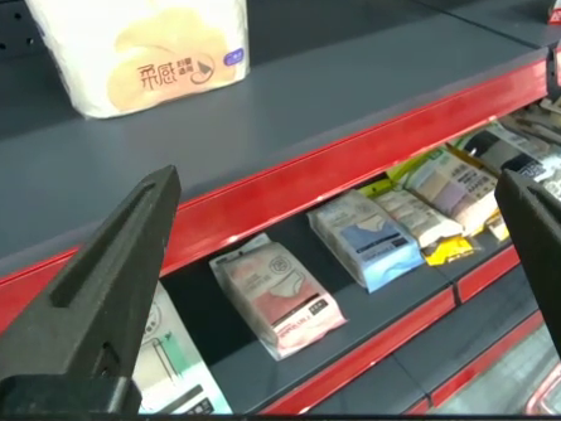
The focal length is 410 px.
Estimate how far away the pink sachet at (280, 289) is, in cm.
66.8
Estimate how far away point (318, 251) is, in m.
0.781
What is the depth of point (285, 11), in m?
0.544
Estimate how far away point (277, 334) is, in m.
0.618
